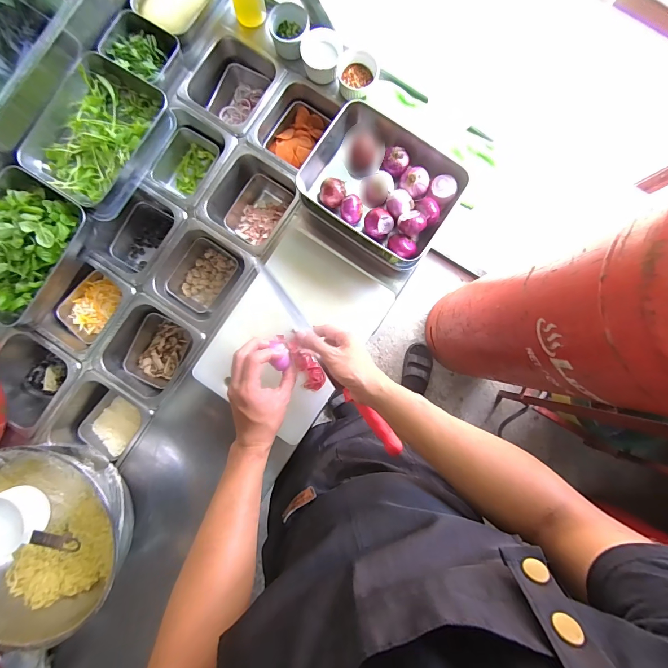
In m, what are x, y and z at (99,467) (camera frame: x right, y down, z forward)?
(-0.394, 0.225, 0.559)

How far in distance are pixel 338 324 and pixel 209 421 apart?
1.039 ft

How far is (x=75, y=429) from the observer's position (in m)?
0.681

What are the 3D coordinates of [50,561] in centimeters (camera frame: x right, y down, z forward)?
(-52.2, 41.9, 61.2)

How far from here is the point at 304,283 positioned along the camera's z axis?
0.641 metres

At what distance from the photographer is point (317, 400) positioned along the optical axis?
0.630 meters

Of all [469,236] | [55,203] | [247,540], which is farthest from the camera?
[469,236]

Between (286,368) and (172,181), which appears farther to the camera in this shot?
(172,181)

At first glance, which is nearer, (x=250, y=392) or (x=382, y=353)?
(x=250, y=392)

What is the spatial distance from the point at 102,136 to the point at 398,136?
1.821ft

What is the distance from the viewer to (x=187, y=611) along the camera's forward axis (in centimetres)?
34.7

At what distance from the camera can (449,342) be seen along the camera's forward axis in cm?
114.4

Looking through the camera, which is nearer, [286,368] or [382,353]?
[286,368]

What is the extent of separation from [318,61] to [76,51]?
1.494 ft

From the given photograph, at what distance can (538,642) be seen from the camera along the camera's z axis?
190mm

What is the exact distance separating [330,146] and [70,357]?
2.070 ft

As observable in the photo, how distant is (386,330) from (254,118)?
0.960 m

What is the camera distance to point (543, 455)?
1.425 metres

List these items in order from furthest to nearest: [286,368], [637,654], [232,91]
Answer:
[232,91] → [286,368] → [637,654]

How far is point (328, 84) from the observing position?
659 millimetres

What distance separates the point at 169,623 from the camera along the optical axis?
345 mm

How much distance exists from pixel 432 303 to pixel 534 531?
1.152 metres

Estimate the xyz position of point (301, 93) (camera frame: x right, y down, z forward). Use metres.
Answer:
(-0.065, -0.480, 0.663)
